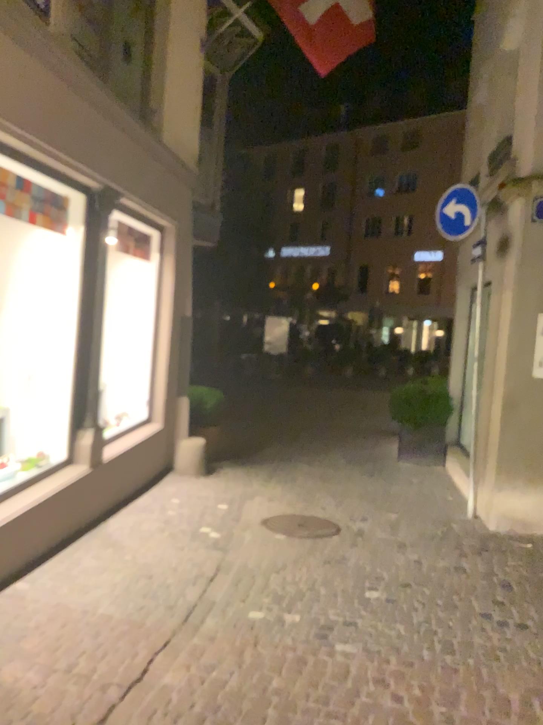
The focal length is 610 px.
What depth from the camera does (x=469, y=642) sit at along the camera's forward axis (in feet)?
11.3

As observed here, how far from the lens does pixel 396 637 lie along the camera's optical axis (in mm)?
3445

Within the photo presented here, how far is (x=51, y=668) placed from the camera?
2.89m

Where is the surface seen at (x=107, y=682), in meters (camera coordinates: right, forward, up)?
(-0.75, 2.84, -1.52)

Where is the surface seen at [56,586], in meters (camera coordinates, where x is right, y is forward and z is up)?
(-1.33, 3.81, -1.44)

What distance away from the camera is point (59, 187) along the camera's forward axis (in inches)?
170

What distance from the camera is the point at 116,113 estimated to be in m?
4.99

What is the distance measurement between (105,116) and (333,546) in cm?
380

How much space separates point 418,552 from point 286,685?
219 cm

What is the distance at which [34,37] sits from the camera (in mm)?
3461

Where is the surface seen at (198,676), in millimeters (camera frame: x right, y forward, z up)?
(-348, 2941, -1546)

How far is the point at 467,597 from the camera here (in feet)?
13.2

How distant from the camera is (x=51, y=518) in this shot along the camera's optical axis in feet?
14.4

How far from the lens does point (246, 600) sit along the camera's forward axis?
3.83 metres
